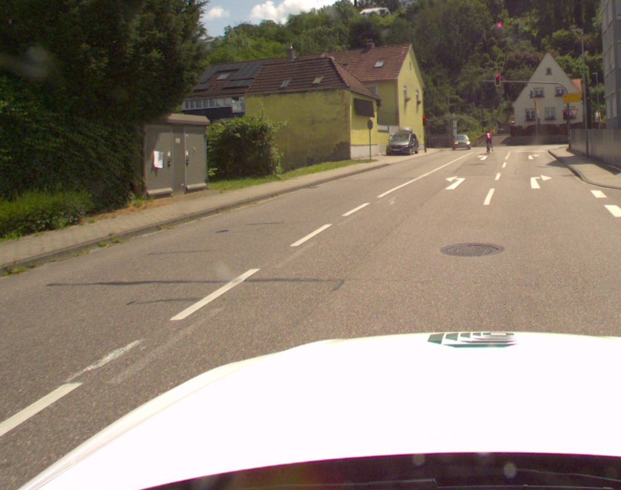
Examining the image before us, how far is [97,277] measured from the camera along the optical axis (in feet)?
25.4

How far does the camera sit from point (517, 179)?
16.7 meters

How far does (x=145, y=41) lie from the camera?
12.5 meters

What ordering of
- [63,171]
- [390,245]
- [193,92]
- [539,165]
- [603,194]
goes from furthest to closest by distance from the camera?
[539,165] → [193,92] → [63,171] → [603,194] → [390,245]

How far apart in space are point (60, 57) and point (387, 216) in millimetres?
7017

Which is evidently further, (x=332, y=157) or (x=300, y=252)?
(x=332, y=157)

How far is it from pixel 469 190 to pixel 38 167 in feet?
30.8

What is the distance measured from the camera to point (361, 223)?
9.59 metres

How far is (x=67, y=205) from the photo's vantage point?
11626mm

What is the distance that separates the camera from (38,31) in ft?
37.3

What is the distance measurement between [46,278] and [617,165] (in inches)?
668

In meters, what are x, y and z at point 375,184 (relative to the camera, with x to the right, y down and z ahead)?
(2.16, -1.89, 17.49)

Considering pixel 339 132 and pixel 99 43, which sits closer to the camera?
pixel 99 43

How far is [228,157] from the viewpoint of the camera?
20622 millimetres

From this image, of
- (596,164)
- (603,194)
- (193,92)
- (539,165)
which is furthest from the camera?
(539,165)

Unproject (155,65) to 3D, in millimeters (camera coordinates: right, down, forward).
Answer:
(-3330, -3985, 12720)

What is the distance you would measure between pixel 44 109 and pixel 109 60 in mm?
1514

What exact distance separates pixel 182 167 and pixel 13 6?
5.67 meters

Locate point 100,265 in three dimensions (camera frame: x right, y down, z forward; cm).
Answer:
(-267, 18, 849)

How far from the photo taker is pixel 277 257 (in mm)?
7545

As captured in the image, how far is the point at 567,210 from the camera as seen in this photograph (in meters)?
9.35

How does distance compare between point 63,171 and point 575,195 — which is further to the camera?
point 63,171

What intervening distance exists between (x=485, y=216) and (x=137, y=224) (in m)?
6.61
